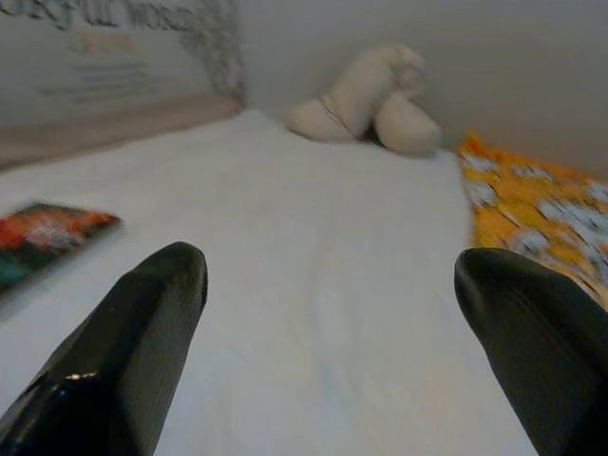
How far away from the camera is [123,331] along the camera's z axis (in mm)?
62

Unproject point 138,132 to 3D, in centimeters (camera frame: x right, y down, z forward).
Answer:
(-42.3, -23.7, 97.9)

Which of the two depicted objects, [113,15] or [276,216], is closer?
[276,216]

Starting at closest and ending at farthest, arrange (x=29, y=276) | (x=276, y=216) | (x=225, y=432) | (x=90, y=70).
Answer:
(x=225, y=432) → (x=29, y=276) → (x=276, y=216) → (x=90, y=70)

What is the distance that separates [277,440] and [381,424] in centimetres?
9.2

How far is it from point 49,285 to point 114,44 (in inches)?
28.40

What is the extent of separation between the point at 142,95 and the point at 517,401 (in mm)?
1106

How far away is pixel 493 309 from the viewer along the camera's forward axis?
0.085 m

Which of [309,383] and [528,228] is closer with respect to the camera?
[309,383]

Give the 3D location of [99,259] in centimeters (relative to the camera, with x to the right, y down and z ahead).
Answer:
(-25.5, 4.3, 47.7)

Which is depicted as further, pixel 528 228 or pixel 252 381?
pixel 528 228

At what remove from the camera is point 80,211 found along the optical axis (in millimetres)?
554

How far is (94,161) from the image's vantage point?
81.6 centimetres

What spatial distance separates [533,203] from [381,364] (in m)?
0.704

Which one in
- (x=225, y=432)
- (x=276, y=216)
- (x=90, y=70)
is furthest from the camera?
(x=90, y=70)

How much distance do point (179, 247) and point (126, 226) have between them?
1.687 feet

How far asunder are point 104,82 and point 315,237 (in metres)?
0.676

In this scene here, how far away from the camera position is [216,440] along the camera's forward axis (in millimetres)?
299

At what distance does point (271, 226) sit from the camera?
62.9 cm

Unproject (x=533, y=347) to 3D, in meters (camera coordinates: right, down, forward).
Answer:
(0.043, 0.023, 0.072)

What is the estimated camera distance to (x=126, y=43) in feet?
3.101

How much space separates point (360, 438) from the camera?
1.041ft

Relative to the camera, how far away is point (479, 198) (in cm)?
86.6
